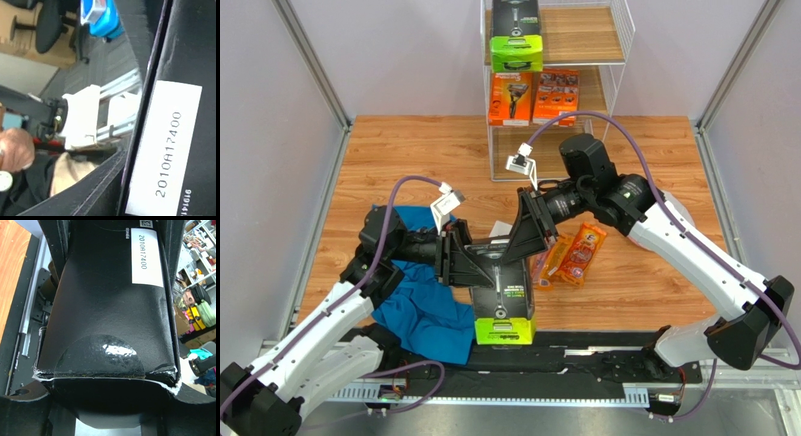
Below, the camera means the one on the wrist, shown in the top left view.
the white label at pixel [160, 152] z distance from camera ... 11.5 cm
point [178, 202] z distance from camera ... 10.9 cm
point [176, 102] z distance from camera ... 11.8 cm
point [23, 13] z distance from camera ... 392.0 cm
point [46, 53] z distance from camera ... 397.1 cm
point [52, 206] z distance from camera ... 9.7 cm
